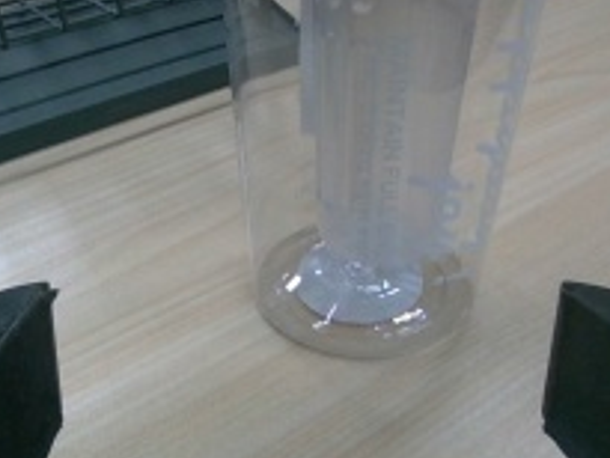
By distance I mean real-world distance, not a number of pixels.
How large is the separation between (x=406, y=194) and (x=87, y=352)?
0.347 feet

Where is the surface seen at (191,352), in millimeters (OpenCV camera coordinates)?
(-34, 37, 189)

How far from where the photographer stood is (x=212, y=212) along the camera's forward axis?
25.0 cm

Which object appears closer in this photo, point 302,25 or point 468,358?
point 302,25

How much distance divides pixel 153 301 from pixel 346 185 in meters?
0.09

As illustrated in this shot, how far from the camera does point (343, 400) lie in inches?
6.87

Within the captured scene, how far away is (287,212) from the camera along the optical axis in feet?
0.54

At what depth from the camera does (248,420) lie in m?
0.17

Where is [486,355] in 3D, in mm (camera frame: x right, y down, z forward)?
(52, 36, 188)

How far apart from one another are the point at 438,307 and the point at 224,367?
6.3 cm

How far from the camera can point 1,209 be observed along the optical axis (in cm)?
25.4

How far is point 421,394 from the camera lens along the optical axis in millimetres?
176

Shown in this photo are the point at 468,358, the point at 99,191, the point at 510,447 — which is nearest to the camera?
the point at 510,447

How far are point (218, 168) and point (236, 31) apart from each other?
0.431 feet

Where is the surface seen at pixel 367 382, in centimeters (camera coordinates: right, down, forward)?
(1.7, 4.3, 18.0)

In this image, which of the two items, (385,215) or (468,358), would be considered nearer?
(385,215)

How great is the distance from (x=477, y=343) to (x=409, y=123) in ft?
0.26

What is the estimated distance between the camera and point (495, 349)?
0.624ft

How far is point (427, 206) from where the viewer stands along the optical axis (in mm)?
158

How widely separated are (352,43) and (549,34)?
310mm

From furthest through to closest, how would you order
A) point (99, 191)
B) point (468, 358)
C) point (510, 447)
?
1. point (99, 191)
2. point (468, 358)
3. point (510, 447)

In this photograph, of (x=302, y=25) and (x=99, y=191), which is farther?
(x=99, y=191)

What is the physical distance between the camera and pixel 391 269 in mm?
168
